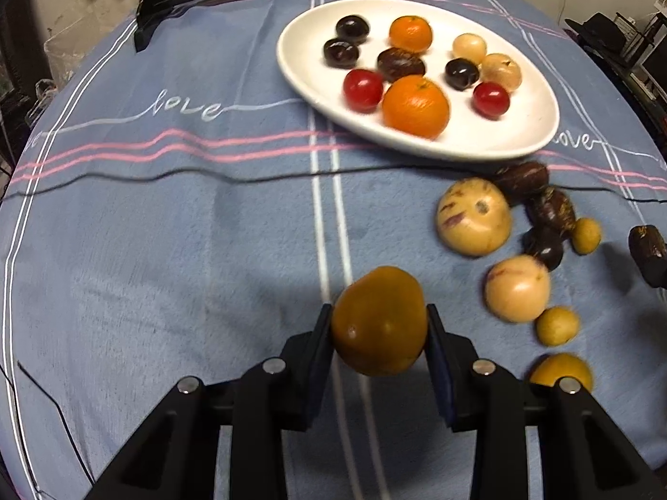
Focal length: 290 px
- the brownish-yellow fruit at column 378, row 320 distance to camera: 9.2 cm
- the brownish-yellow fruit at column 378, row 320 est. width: 3.4 cm
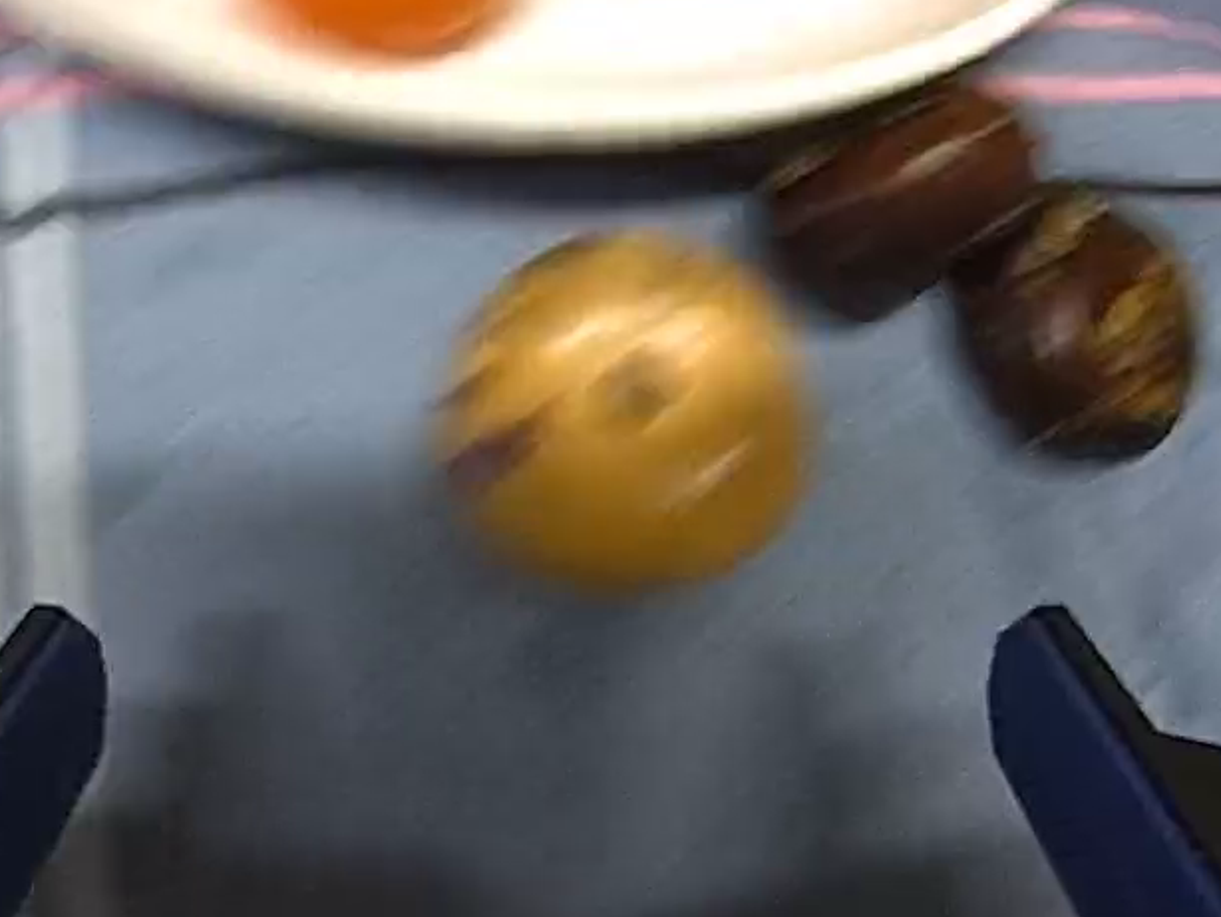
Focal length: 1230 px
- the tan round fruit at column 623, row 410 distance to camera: 14.0 cm
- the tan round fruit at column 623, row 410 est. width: 4.5 cm
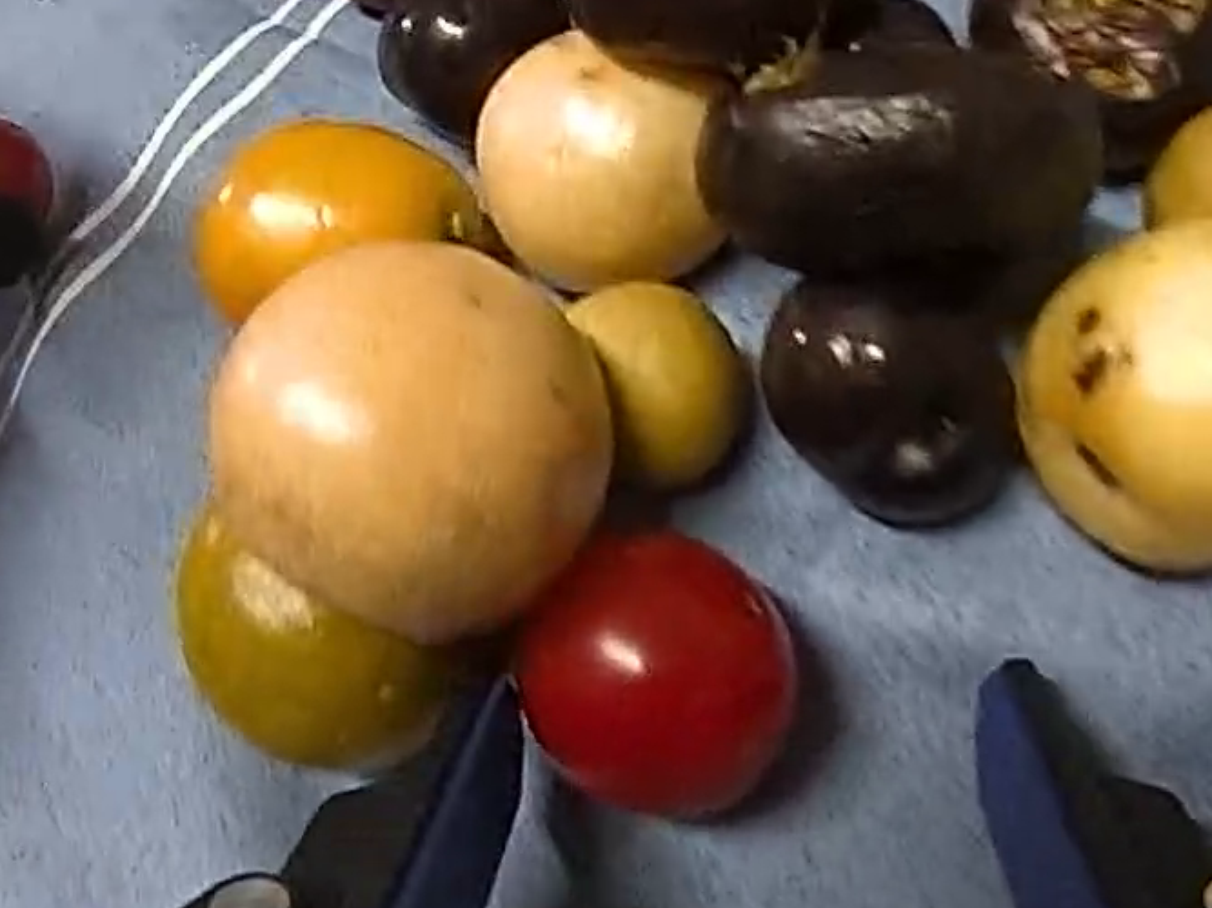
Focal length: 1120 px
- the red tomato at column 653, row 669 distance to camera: 10.8 cm
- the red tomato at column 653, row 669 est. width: 3.0 cm
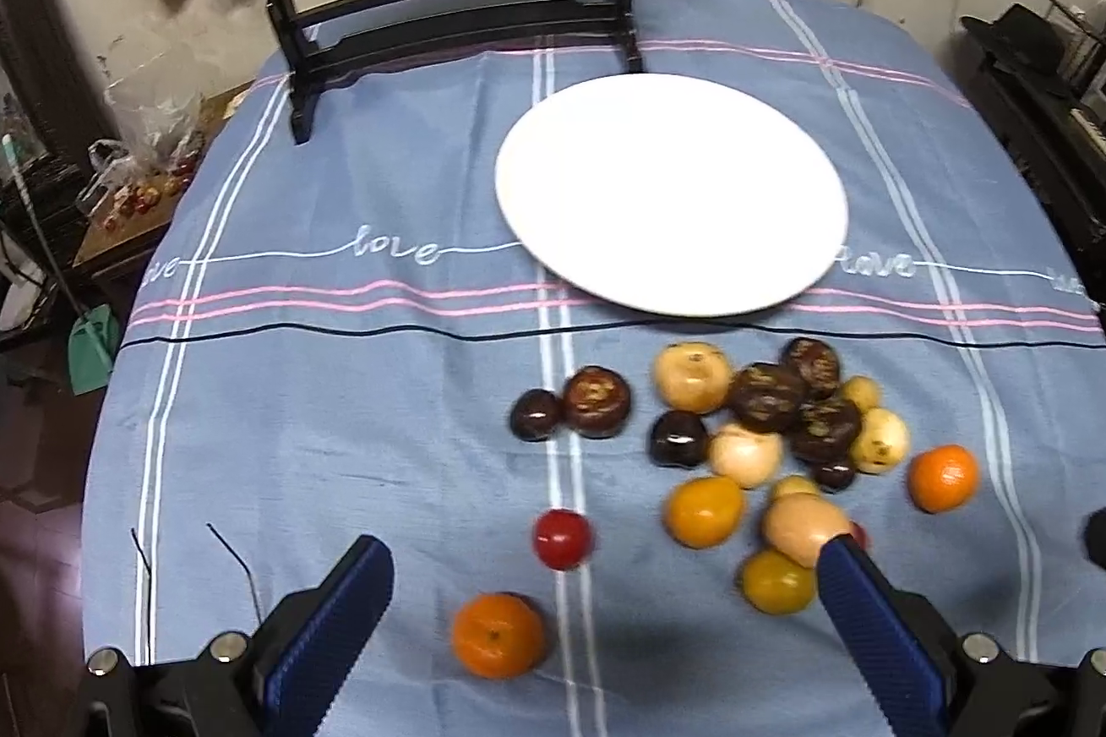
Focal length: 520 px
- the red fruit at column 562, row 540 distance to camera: 25.6 cm
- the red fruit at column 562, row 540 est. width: 3.1 cm
